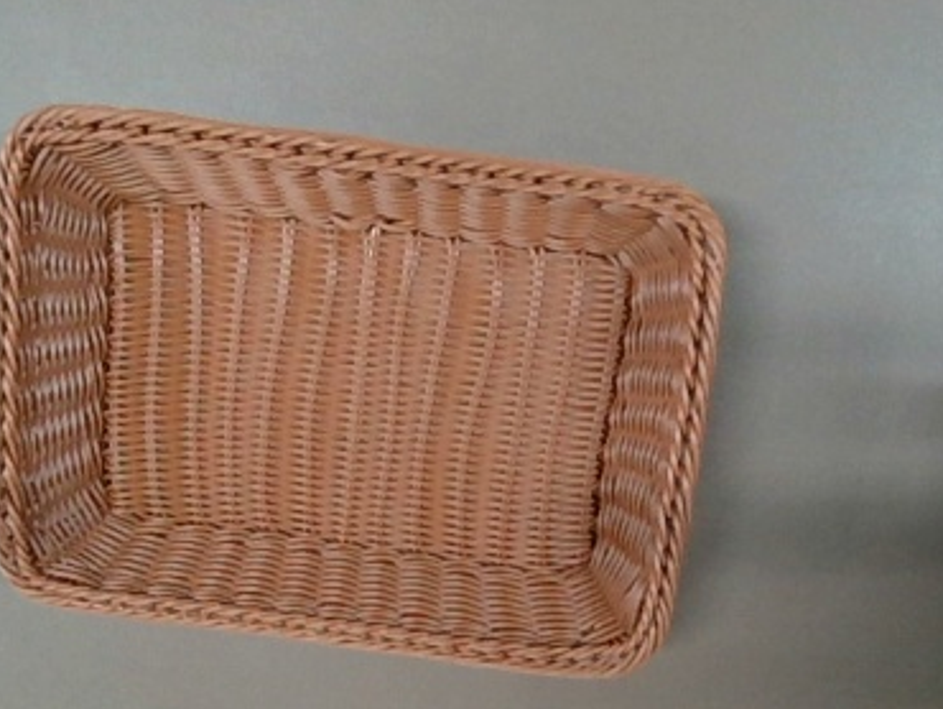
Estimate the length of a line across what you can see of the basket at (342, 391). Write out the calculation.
Real size ~ 24.5 cm
Edges: (305, 636), (371, 140)
Size in the image = sqrt((371 - 305)**2 + (636 - 140)**2) = 500 px
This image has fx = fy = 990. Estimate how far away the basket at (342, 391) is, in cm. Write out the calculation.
Distance from the camera = focal length * real size / size in the image = 990 * 24.5 / 500 = 48.5 cm
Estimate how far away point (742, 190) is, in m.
0.512
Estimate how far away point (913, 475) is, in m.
0.540
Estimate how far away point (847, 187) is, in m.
0.511
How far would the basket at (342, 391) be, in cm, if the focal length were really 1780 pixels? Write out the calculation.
Distance from the camera = focal length * real size / size in the image = 1780 * 24.5 / 500 = 87.2 cm
